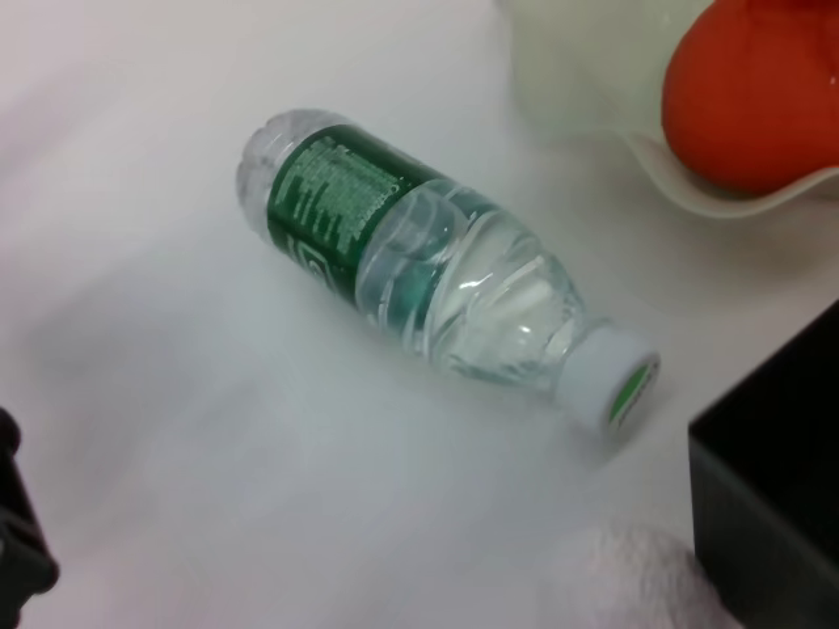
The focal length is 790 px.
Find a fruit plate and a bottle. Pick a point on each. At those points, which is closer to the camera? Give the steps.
Fruit plate: pixel (590, 59), depth ≈ 33.4 cm
Bottle: pixel (441, 267), depth ≈ 25.6 cm
Compare the depths: 25.6 < 33.4
Closer to the camera: bottle
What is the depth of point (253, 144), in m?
0.313
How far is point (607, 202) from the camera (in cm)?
31.5
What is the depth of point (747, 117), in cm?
25.4
